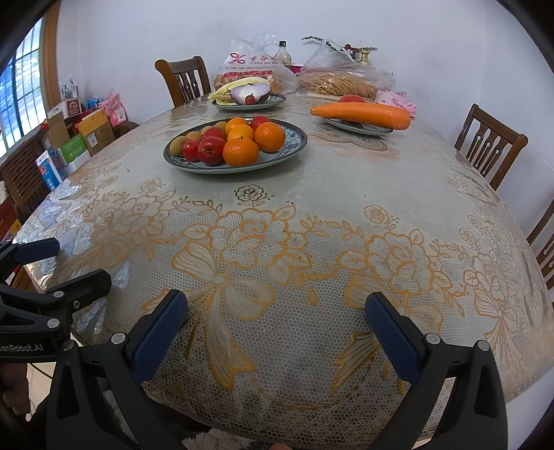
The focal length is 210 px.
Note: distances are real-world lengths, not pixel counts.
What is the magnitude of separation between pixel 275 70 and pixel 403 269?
0.659 m

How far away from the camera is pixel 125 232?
14.9cm

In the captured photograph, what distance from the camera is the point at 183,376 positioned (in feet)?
0.269

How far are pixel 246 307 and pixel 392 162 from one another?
26.5 centimetres

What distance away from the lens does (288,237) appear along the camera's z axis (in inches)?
5.92

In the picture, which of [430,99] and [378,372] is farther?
[430,99]

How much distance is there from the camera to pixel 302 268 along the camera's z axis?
132 millimetres

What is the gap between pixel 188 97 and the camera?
756mm

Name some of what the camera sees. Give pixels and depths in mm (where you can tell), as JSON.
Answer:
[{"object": "blue-patterned oval plate", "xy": [298, 142]}, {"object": "carrot", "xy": [360, 114], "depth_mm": 300}]

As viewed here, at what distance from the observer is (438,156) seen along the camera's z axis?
30.2 centimetres

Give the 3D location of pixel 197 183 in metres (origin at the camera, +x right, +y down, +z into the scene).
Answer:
(-0.079, -0.048, 0.198)

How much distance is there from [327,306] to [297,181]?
5.00 inches

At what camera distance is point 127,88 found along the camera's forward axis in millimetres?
1066

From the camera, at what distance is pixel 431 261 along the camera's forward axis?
0.443 ft

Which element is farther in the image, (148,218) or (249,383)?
(148,218)

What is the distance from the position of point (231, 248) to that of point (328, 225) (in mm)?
74

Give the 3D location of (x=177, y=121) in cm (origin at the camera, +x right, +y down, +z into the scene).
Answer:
(-21.6, -24.1, 38.0)

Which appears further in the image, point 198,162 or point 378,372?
point 198,162
